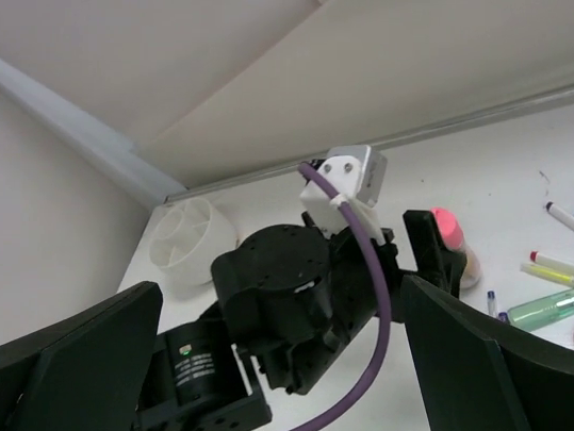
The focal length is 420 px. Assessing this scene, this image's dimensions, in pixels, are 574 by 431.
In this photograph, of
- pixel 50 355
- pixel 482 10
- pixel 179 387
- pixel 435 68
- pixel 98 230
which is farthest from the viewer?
pixel 98 230

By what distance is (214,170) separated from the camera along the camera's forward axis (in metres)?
1.008

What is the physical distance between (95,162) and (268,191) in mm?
489

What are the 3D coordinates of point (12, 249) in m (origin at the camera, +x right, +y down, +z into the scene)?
(-0.544, 0.068, 0.833)

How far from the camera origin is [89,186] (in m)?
1.020

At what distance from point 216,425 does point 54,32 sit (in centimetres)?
75.3

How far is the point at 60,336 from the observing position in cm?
9.3

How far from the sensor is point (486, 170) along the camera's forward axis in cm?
59.9

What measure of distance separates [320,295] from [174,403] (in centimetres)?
11.1

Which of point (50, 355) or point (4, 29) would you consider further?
point (4, 29)

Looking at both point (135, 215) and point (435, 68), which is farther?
point (135, 215)

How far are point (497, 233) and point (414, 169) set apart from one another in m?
0.183

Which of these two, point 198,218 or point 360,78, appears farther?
point 198,218

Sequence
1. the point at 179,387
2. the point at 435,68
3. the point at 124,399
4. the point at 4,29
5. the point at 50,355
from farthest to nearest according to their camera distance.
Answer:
the point at 4,29 > the point at 435,68 > the point at 179,387 > the point at 124,399 > the point at 50,355

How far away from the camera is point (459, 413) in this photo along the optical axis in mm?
95

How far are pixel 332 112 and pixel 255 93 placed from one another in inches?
5.57

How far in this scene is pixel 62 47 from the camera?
77.5 centimetres

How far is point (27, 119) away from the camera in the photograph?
0.922 m

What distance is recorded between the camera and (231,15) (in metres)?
0.637

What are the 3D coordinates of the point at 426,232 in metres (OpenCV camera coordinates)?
(0.103, 0.013, 0.310)

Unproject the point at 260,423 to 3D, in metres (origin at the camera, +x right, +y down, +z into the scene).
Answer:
(-0.018, 0.139, 0.275)

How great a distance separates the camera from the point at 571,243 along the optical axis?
478mm

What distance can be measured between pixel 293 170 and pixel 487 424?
0.785 metres
